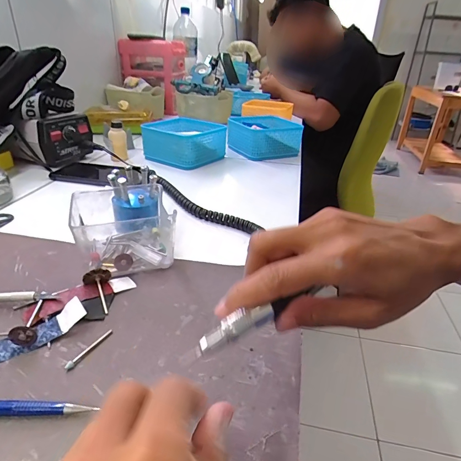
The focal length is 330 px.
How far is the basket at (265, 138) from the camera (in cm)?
73.5
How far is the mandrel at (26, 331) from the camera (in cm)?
25.8
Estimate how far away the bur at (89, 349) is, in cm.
24.6
